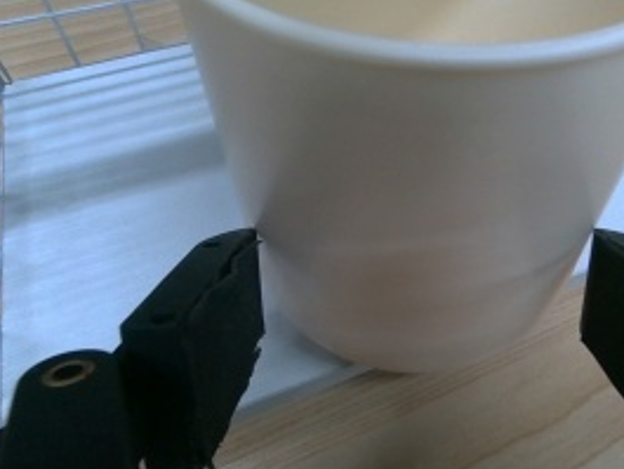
(1) camera to point (x=1, y=220) distance pls
Say it as you would aloud.
Solution: One hundred sixty-seven millimetres
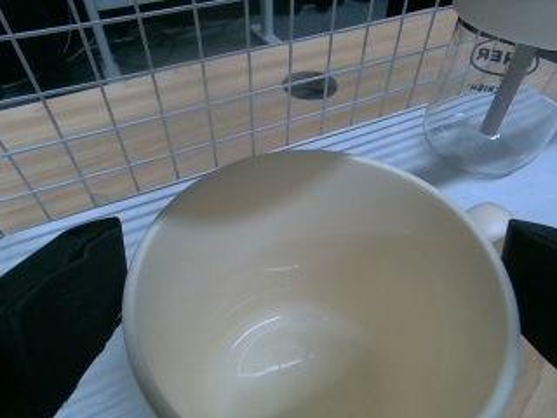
(2) camera to the cream mug at (x=312, y=288) distance pls
Say it as you would aloud.
Solution: One hundred sixteen millimetres
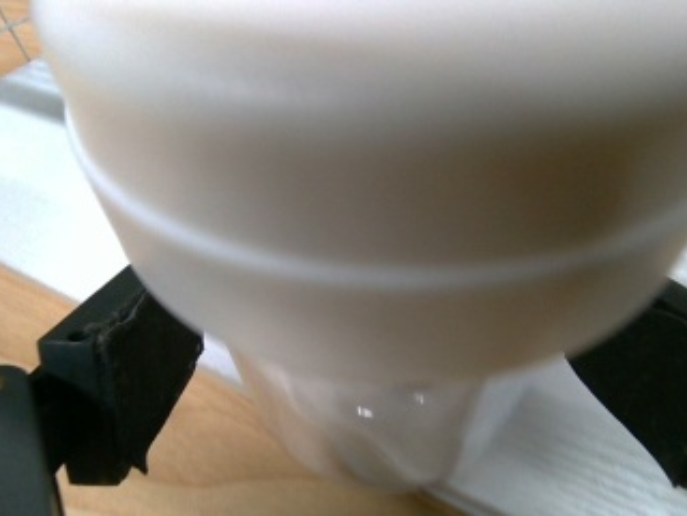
(3) camera to point (x=224, y=398) distance pls
Say it as you would aloud.
Solution: One hundred fifty-seven millimetres
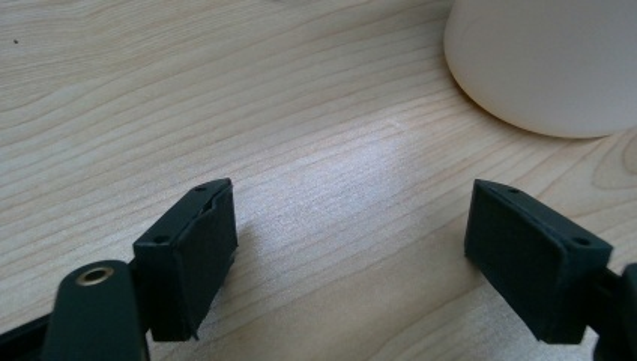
(4) camera to the mug at (x=549, y=60) distance pls
Say it as you would aloud.
Solution: One hundred two millimetres
